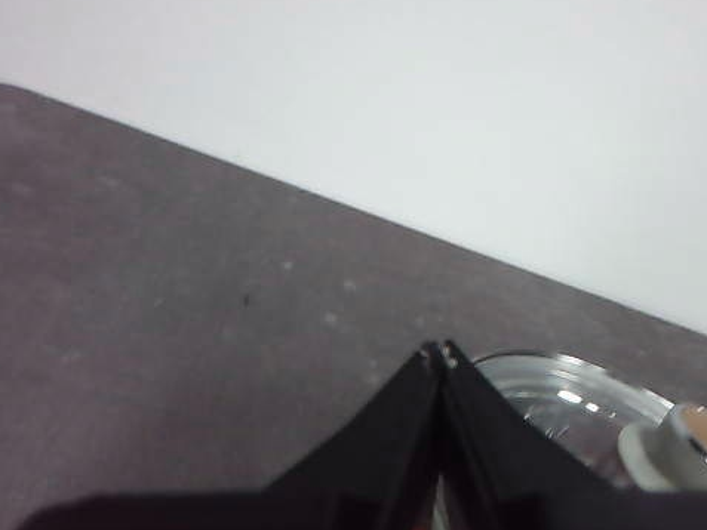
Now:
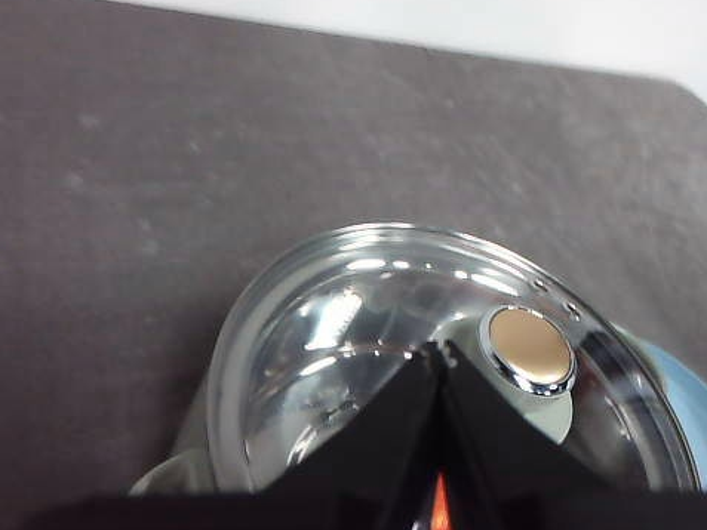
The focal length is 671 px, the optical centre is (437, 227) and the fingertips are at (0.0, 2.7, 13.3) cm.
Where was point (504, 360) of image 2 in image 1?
[700, 443]
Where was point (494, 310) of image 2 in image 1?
[685, 404]
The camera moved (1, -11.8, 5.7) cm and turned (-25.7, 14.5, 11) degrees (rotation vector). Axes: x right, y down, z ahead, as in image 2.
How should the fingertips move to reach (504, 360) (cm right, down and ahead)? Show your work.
Same point in image 1: (700, 443)
Lens distortion: small
Corrected for the turn = (700, 443) rotated by (25.7, -14.5, -11) degrees = (517, 97)
Shift in y = 97 − 360 = -263 px
Pixels from centre = 97 − 227 = -130 px
Depth = (focal length × move down − pixels from centre × move ahead) ÷ shift = (671 × (-11.8) − (-130) × 5.7) ÷ (-263) = (-7917.8 − (-741)) ÷ (-263) = -7176.8 ÷ (-263) = 27.3 cm
Right of the camera = (x − centre x) × depth ÷ focal length = (504 − 437) × 27.3 ÷ 671 = 2.7 cm
Down from the camera = (y − centre y) × depth ÷ focal length = (360 − 227) × 27.3 ÷ 671 = 5.4 cm
From the fingertips = (right, down, depth) − fingertips = (2.7, 5.4, 27.3) − (0.0, 2.7, 13.3) = (2.7, 2.7, 14.0) cm
Between the fingers? no
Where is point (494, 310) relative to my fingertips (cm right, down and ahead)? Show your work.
Same point in image 1: (685, 404)
Lens distortion: small
Corrected for the turn = (685, 404) rotated by (25.7, -14.5, -11) degrees = (502, 65)
Shift in y = 65 − 310 = -245 px
Pixels from centre = 65 − 227 = -162 px
Depth = (focal length × move down − pixels from centre × move ahead) ÷ shift = (671 × (-11.8) − (-162) × 5.7) ÷ (-245) = (-7917.8 − (-923.4)) ÷ (-245) = -6994.4 ÷ (-245) = 28.5 cm
Right of the camera = (x − centre x) × depth ÷ focal length = (494 − 437) × 28.5 ÷ 671 = 2.4 cm
Down from the camera = (y − centre y) × depth ÷ focal length = (310 − 227) × 28.5 ÷ 671 = 3.5 cm
From the fingertips = (right, down, depth) − fingertips = (2.4, 3.5, 28.5) − (0.0, 2.7, 13.3) = (2.4, 0.8, 15.2) cm
Between the fingers? no
